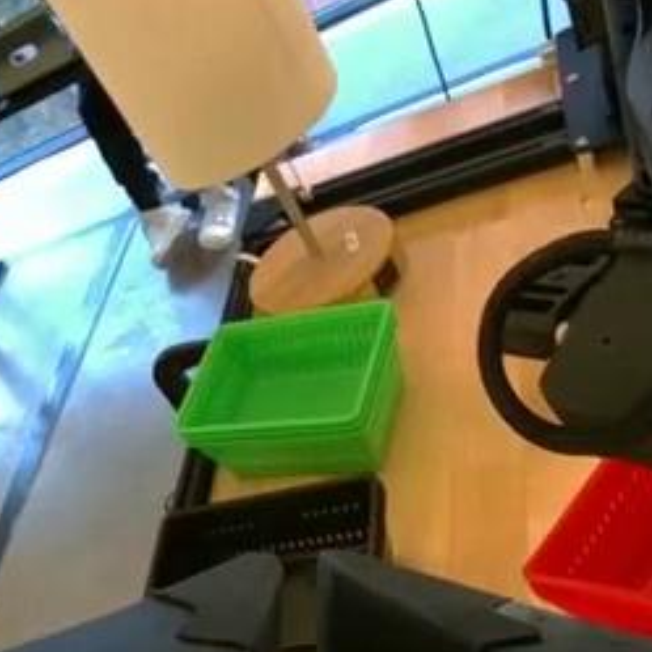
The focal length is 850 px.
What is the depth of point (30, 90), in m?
2.107
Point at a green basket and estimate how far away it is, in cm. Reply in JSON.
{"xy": [307, 396], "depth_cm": 66.1}
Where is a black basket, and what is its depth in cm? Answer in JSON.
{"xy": [297, 522], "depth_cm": 55.3}
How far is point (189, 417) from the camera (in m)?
0.638
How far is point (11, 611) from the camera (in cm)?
206.0
